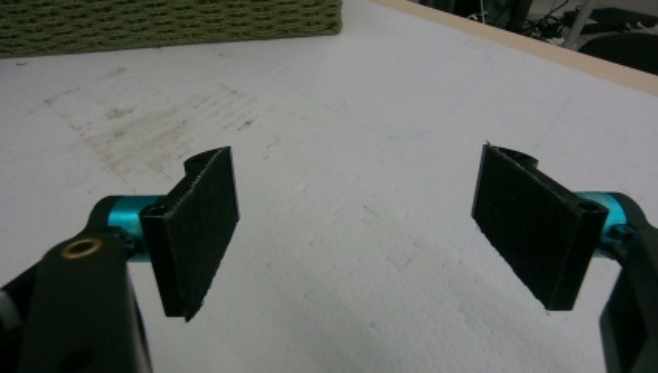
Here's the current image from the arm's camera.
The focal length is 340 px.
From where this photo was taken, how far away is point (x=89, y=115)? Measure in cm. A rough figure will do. The camera is 29 centimetres from point (x=89, y=115).
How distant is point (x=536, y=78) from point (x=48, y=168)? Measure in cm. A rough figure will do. approx 42 centimetres
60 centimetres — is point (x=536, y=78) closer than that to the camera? yes
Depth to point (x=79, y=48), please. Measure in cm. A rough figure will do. It's 36 centimetres away.
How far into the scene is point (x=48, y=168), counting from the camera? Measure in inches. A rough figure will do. Close to 10 inches.
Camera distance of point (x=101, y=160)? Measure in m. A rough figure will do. About 0.25 metres.
